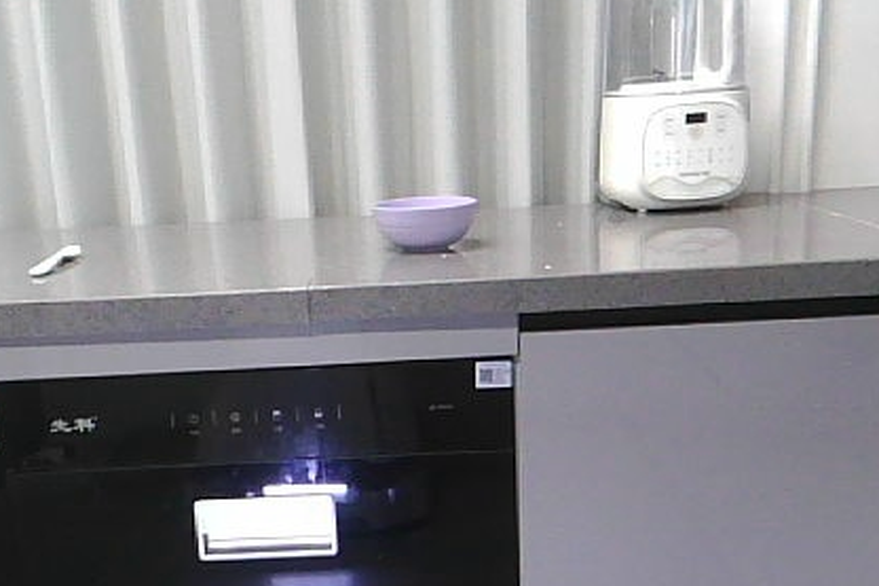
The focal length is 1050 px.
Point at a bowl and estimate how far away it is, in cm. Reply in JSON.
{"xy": [419, 223], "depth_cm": 134.7}
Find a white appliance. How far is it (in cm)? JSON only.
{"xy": [677, 104], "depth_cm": 147.6}
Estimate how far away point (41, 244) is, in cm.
154.9
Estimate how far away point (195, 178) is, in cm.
173.0
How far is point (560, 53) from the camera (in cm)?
164.3
